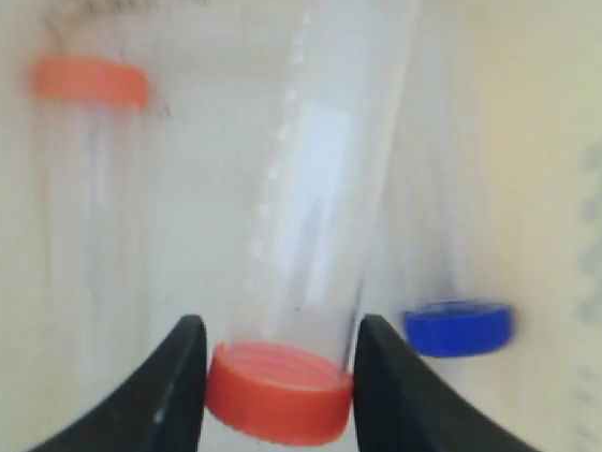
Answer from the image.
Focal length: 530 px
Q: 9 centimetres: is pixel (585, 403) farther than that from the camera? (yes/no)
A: yes
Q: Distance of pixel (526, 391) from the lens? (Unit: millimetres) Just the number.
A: 169
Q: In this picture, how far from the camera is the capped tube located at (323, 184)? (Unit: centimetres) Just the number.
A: 17.6
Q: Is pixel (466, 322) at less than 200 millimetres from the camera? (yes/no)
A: yes
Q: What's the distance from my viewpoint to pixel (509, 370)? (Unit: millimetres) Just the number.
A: 179
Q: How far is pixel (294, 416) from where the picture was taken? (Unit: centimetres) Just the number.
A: 9.8
